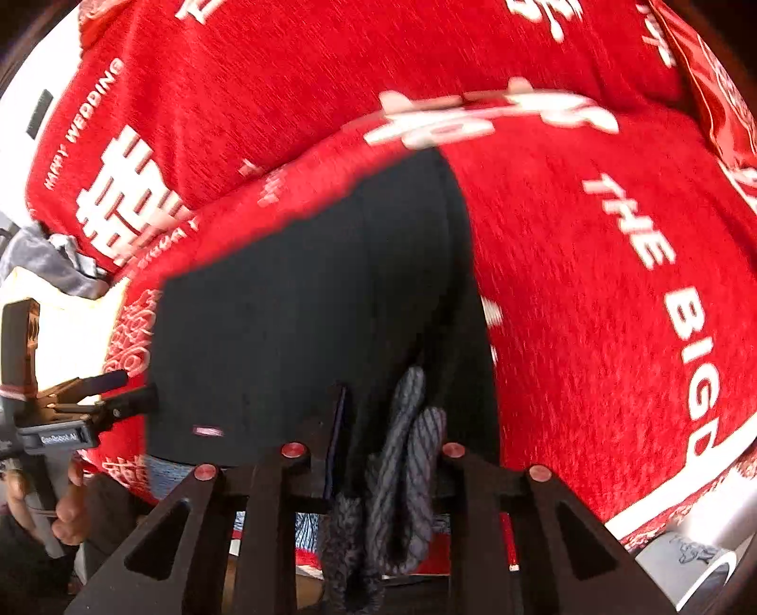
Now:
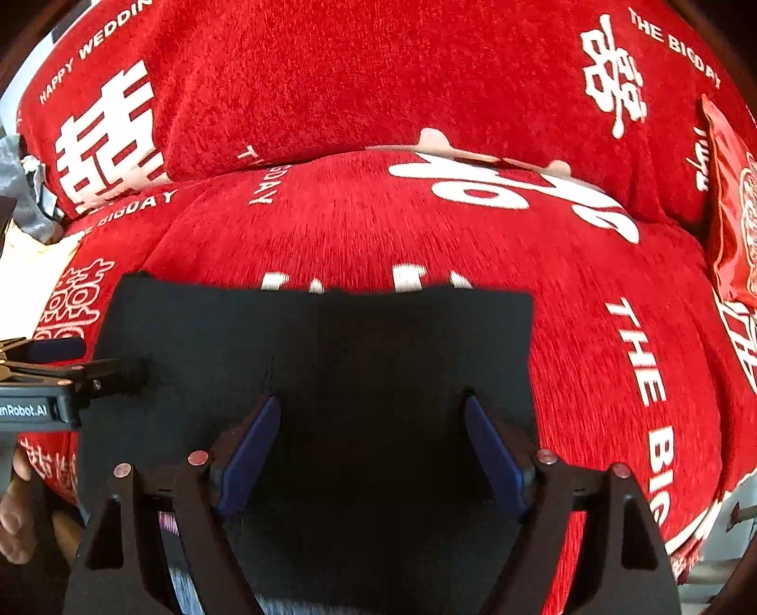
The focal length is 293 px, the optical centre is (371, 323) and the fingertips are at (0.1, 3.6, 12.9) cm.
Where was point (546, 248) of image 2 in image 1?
[512, 154]
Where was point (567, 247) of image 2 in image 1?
[534, 146]
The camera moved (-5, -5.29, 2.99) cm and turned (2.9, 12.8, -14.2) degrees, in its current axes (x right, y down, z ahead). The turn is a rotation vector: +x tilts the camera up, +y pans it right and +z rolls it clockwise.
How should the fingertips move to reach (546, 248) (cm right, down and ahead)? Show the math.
Match in image 1: (512, 154)
Lens distortion: too large to triangulate
Depth by eye: about 24.5 cm
Right of the camera: about 17.3 cm
Down from the camera: about -7.4 cm
From the fingertips = (right, down, depth) - fingertips = (17.3, -7.4, 24.5) - (0.1, 3.6, 12.9) = (17.2, -11.0, 11.6) cm
Between the fingers? no
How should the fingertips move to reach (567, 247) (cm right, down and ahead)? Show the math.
Match in image 1: (534, 146)
Lens distortion: too large to triangulate
Depth by eye: about 24.9 cm
Right of the camera: about 20.6 cm
Down from the camera: about -8.0 cm
From the fingertips = (right, down, depth) - fingertips = (20.6, -8.0, 24.9) - (0.1, 3.6, 12.9) = (20.5, -11.6, 12.0) cm
Between the fingers? no
